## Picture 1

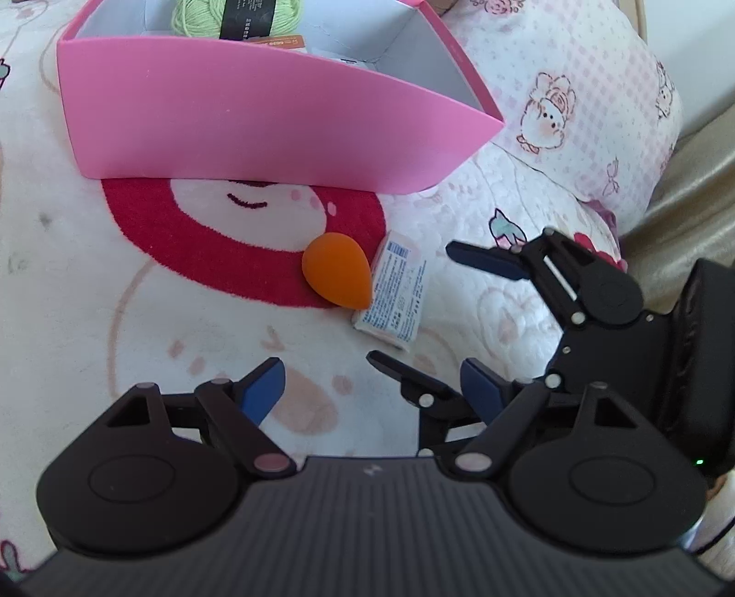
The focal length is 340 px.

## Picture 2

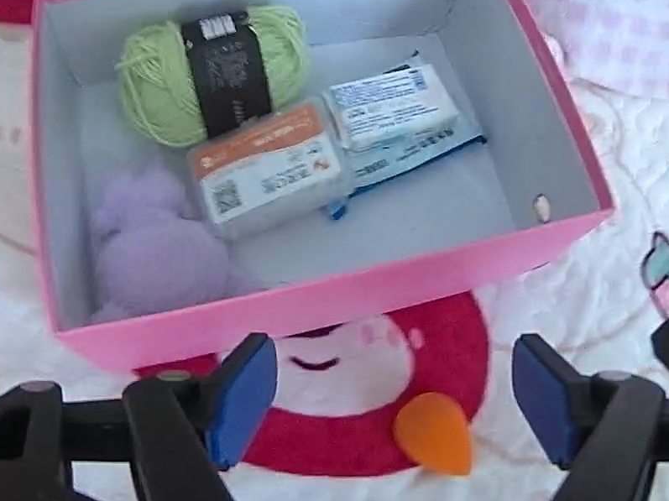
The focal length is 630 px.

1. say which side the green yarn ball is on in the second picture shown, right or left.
Left.
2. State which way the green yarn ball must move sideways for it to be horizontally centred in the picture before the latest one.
Right.
